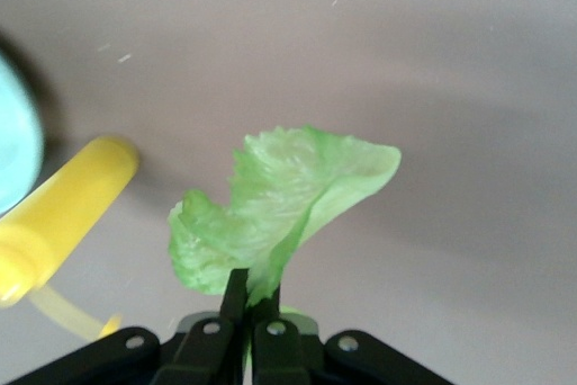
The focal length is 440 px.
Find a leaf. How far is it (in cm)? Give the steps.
Pixel: (277, 204)
Endpoints: (185, 286), (340, 135)
Apparent size = sqrt((340 - 185)**2 + (286 - 135)**2) = 216 px
Real size ~ 7.6 cm
Depth = focal length * real size / apparent size = 440 * 7.6 / 216 = 15.5 cm
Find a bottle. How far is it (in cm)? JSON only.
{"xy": [41, 225], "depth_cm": 26.7}
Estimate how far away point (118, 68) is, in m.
0.36
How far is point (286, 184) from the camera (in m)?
0.14
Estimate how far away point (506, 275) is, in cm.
40.9
